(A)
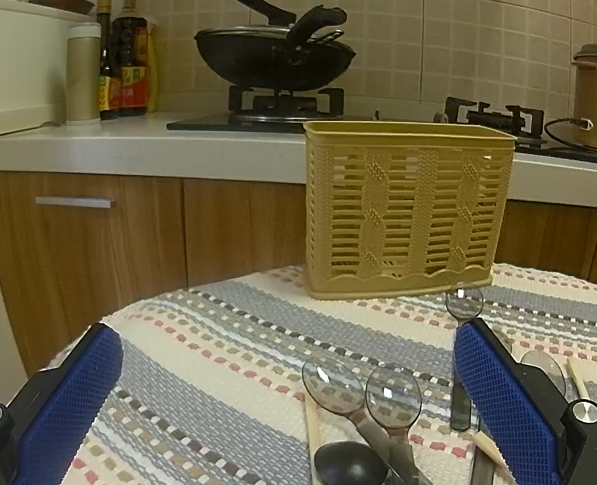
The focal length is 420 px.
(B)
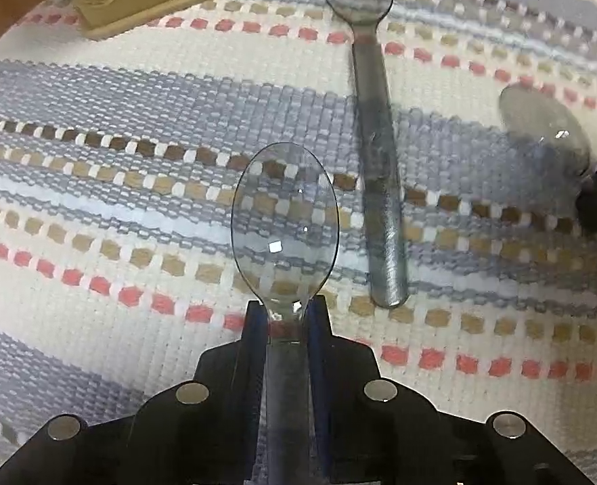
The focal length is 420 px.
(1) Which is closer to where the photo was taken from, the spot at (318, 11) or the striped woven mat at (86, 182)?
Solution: the striped woven mat at (86, 182)
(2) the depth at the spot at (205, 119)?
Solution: approximately 157 mm
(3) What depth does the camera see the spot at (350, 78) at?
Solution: approximately 162 mm
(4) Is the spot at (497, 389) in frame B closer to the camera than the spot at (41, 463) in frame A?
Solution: nope
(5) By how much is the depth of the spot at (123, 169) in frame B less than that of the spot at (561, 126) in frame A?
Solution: 774 mm
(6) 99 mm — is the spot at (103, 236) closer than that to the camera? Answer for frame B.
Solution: nope
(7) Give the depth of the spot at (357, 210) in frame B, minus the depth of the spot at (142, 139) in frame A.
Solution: -353 mm
